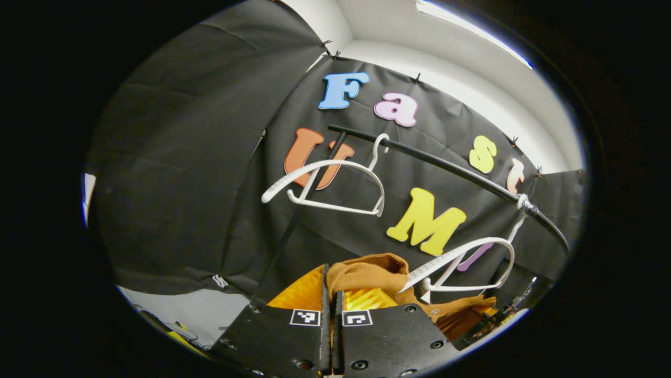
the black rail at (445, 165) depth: 0.239 metres
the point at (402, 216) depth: 0.709 metres
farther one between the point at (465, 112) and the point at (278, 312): the point at (465, 112)
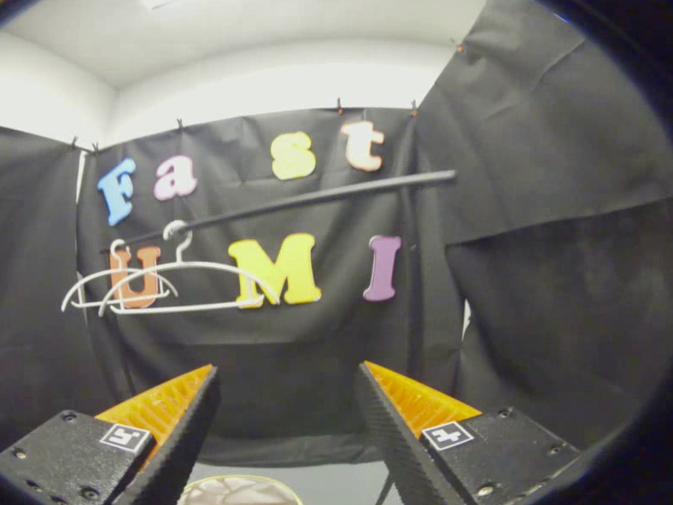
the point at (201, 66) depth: 1.417 metres
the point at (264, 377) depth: 0.997 metres
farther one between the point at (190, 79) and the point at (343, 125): the point at (190, 79)
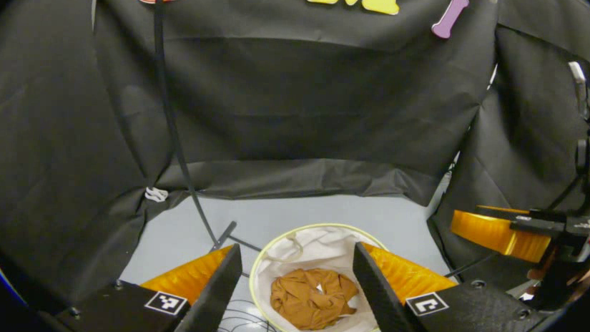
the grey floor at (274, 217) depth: 1.229 metres
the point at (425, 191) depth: 1.174 metres
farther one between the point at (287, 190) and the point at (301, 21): the point at (287, 190)
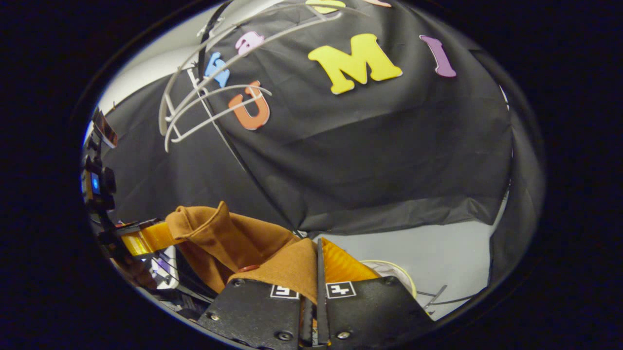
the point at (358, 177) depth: 0.821 metres
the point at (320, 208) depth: 1.064 metres
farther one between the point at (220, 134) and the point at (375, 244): the point at (375, 244)
